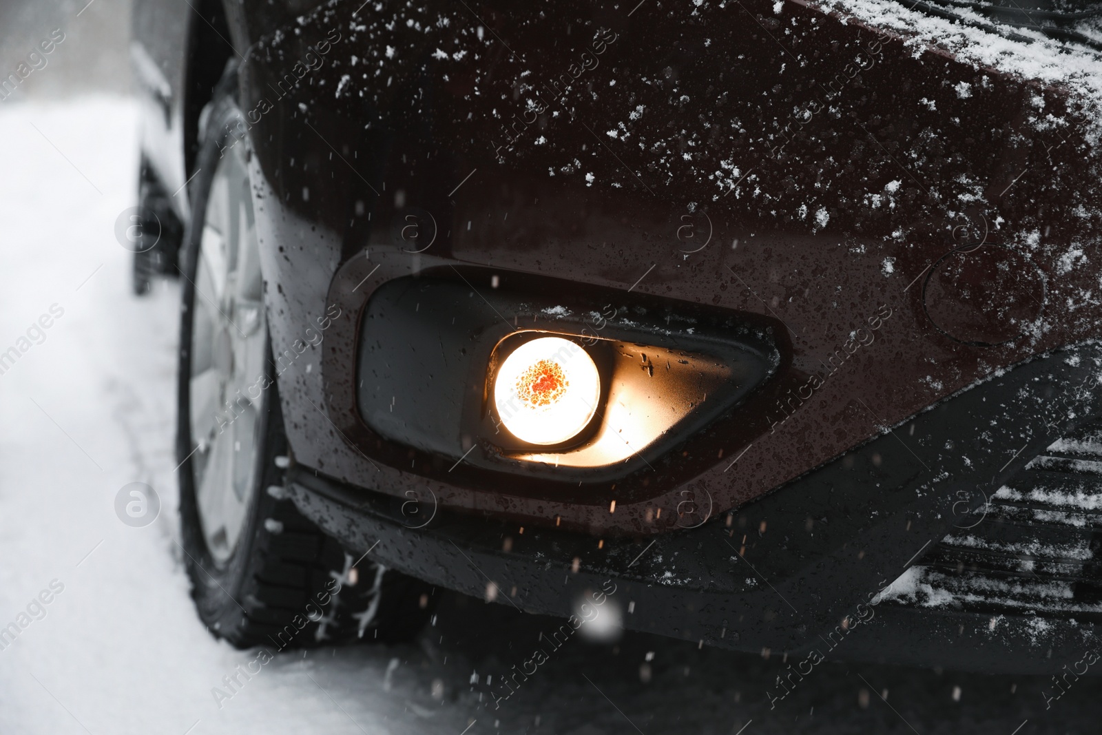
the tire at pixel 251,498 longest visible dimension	2.0 feet
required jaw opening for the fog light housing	0.3 feet
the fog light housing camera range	3.7 feet
